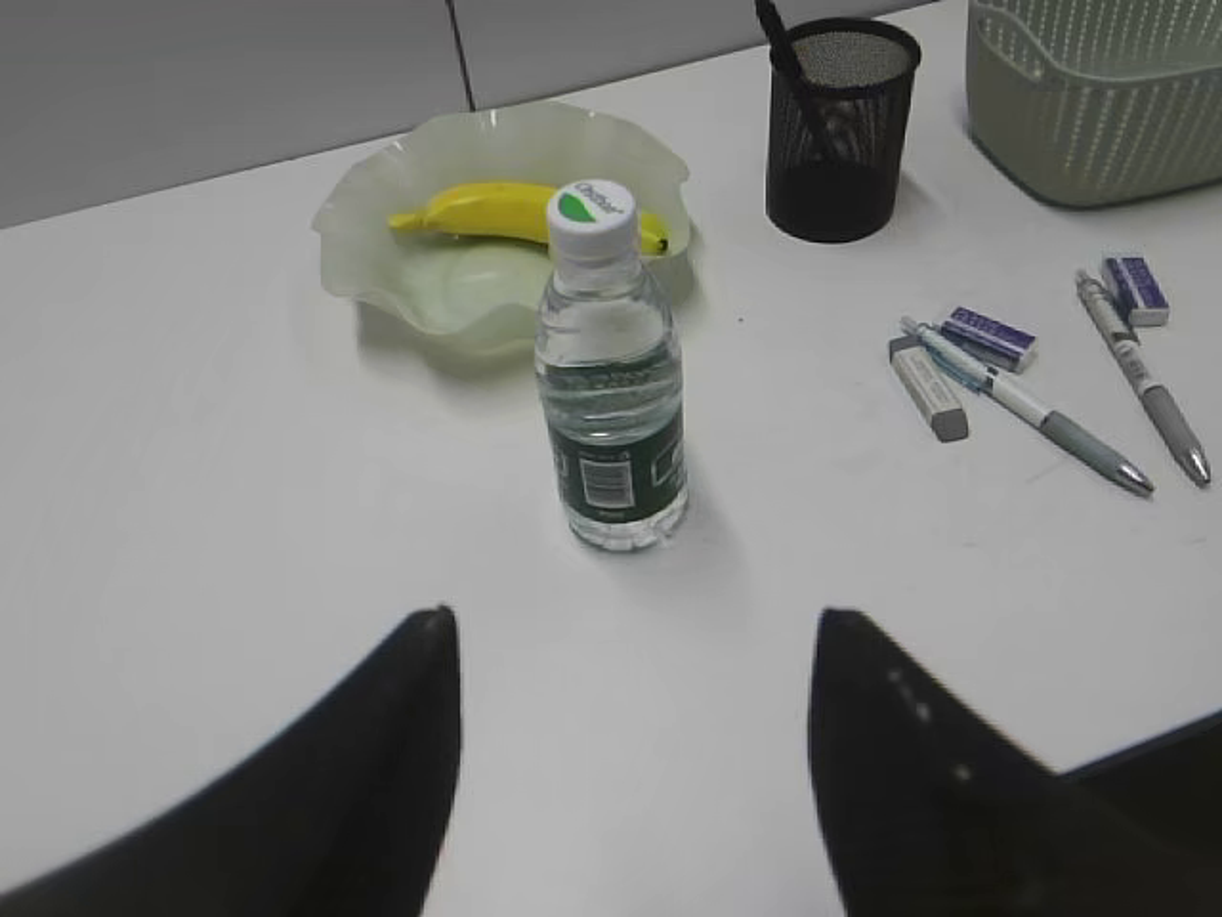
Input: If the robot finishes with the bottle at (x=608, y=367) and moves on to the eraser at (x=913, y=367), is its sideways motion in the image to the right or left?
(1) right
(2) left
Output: 1
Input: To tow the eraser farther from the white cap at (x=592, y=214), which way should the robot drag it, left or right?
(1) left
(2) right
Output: 2
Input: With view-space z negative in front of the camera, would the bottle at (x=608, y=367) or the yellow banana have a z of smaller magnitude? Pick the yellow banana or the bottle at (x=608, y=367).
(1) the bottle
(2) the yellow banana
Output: 1
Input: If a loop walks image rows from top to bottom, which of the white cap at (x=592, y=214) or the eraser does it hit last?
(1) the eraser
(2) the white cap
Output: 1
